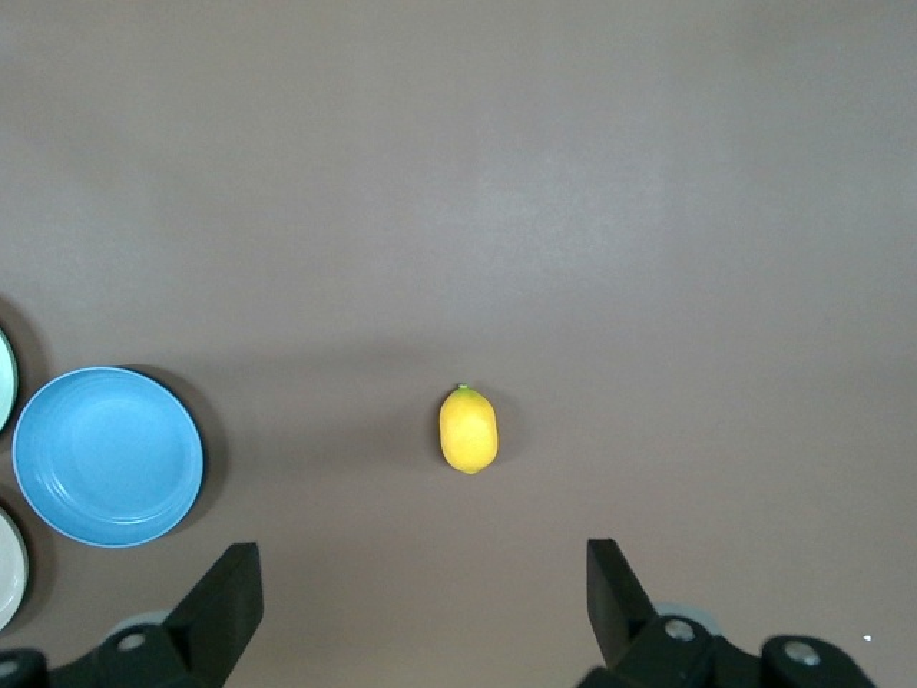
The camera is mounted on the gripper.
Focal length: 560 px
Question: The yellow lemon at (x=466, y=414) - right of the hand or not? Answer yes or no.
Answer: Yes

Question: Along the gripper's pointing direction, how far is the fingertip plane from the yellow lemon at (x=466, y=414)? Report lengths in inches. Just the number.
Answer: 15.3

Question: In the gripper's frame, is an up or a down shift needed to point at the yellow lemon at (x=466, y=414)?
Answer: down

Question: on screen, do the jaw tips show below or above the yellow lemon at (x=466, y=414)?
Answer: Below

